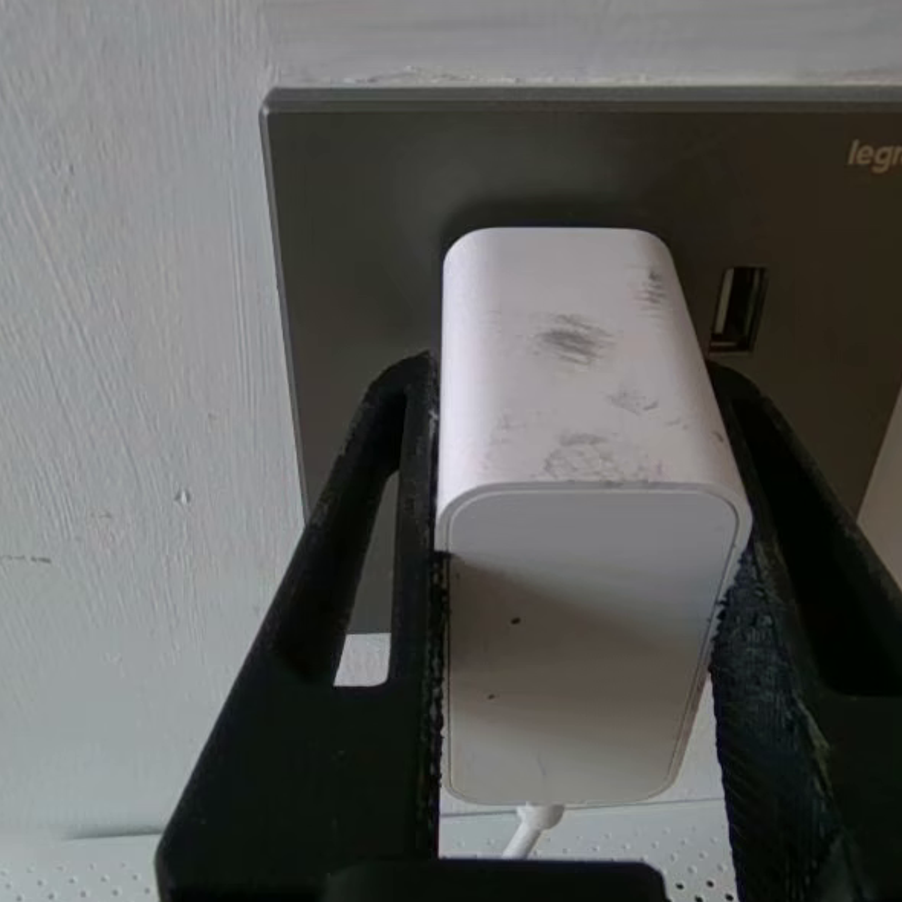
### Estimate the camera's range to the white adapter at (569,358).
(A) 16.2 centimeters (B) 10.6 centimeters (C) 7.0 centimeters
B

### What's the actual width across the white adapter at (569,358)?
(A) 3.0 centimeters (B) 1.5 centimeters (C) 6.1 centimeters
A

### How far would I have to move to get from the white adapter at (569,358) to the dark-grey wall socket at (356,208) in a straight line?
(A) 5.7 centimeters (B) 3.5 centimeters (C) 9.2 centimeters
B

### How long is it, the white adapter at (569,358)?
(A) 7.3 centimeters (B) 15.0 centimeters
A

